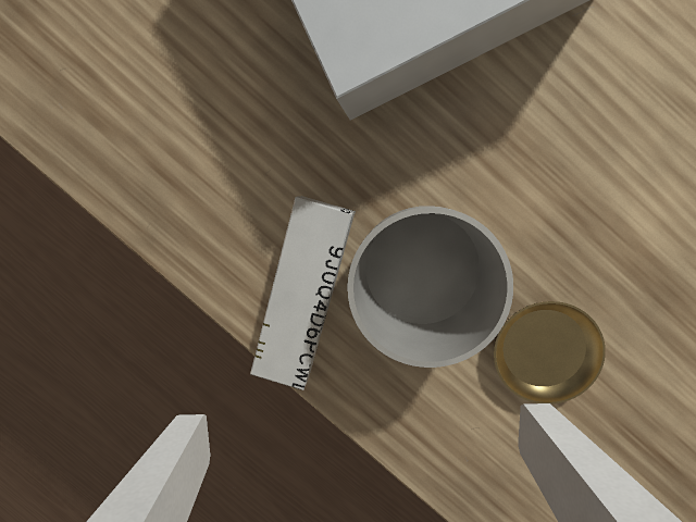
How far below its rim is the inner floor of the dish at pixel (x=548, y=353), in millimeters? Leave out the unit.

9

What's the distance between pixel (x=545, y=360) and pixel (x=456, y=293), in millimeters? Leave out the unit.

71

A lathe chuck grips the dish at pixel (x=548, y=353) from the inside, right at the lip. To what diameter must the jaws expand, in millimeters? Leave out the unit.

63

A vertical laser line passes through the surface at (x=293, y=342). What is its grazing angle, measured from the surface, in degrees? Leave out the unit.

90

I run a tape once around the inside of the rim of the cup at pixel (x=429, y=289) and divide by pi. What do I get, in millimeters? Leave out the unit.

76

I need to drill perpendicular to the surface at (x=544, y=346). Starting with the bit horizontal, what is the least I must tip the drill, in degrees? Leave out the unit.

90

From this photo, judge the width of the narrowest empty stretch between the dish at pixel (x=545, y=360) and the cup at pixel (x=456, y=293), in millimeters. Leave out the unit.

20

